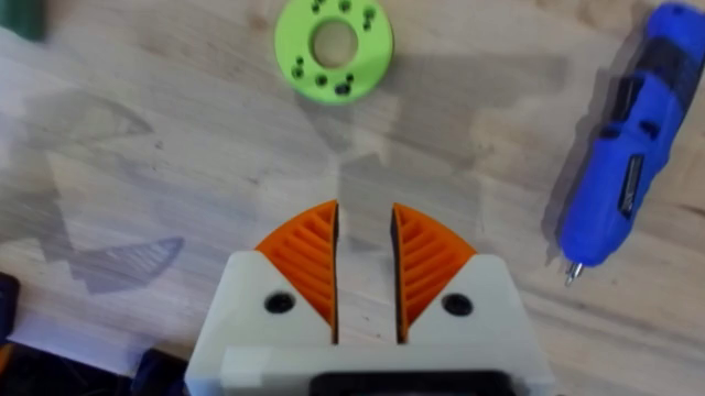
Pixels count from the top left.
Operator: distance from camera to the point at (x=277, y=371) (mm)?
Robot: Approx. 98 mm
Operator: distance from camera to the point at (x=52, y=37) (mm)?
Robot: Approx. 327 mm
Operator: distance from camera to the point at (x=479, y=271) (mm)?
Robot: Approx. 133 mm
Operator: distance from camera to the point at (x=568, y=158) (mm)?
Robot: Approx. 346 mm
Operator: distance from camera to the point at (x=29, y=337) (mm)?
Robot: Approx. 401 mm
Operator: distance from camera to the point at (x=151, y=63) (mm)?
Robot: Approx. 330 mm
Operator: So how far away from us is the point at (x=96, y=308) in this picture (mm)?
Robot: Approx. 391 mm
